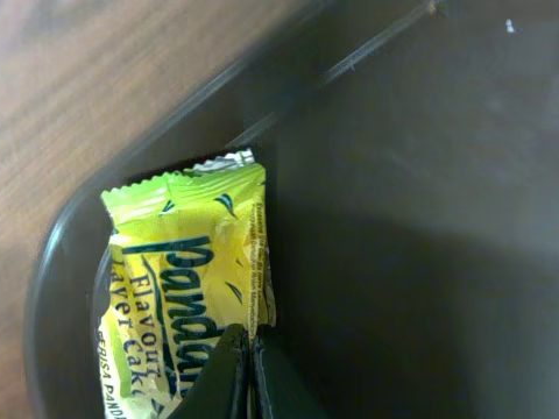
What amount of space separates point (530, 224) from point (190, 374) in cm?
8.3

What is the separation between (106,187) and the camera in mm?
118

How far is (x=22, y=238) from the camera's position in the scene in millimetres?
141

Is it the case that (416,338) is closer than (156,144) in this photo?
Yes

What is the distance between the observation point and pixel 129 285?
0.303 feet

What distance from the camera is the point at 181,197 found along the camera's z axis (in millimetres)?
93

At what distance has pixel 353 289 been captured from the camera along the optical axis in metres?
0.10

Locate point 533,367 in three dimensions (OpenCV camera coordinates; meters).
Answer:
(0.052, 0.032, 0.081)

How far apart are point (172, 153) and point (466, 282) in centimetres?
8.7

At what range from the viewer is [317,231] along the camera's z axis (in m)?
0.10

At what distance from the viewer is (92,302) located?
0.383ft

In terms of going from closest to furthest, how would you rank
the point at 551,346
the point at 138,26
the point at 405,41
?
1. the point at 551,346
2. the point at 405,41
3. the point at 138,26

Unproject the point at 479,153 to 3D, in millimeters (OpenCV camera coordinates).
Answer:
(46, -13, 92)

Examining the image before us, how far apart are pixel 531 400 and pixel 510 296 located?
0.02 meters

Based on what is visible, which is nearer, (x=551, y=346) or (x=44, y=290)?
(x=551, y=346)

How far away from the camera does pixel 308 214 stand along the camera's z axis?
0.10 m

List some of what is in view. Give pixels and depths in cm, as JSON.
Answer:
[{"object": "yellow-green snack wrapper", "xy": [182, 279], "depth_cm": 9.0}]

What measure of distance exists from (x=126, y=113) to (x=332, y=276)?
0.09m
